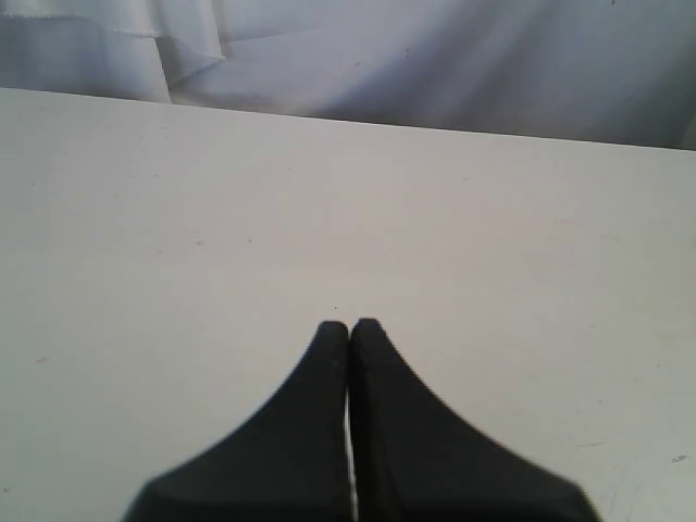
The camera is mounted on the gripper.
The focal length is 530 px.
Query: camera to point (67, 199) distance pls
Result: 50cm.
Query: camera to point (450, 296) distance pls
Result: 41cm.
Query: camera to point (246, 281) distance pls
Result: 41cm.
